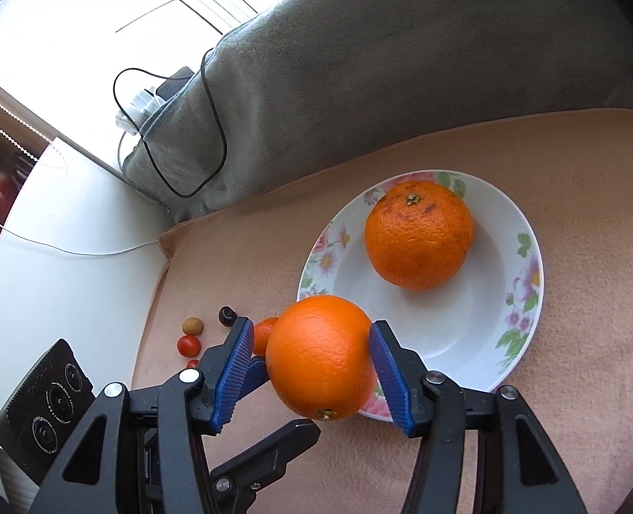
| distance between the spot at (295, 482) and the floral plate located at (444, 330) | 6.7 in |
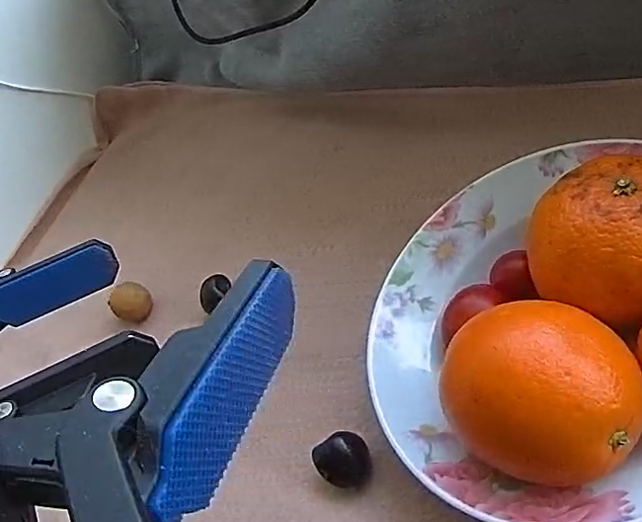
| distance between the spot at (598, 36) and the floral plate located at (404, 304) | 6.6 in |
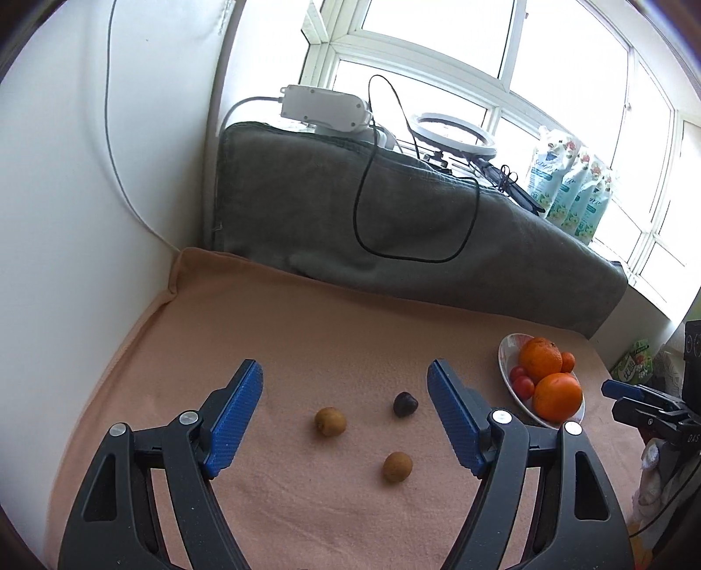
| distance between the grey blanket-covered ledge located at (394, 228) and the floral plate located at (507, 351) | 9.4 in |
